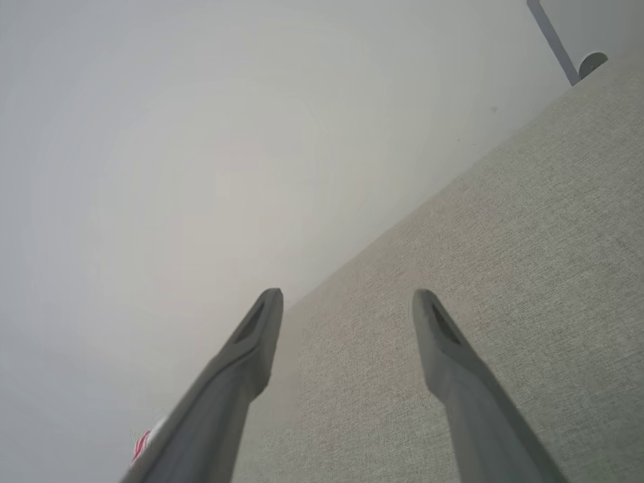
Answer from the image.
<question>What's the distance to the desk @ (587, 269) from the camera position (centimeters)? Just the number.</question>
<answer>17.7</answer>
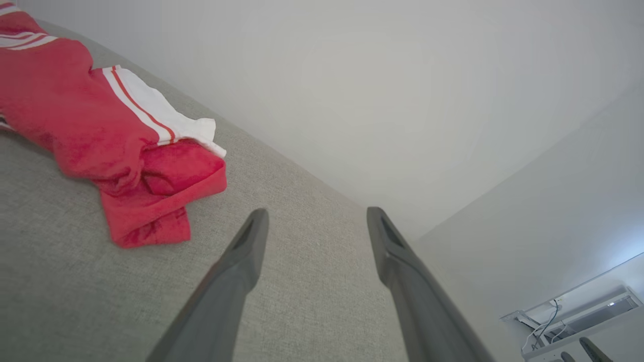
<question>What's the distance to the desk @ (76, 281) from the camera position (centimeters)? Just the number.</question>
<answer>14.3</answer>
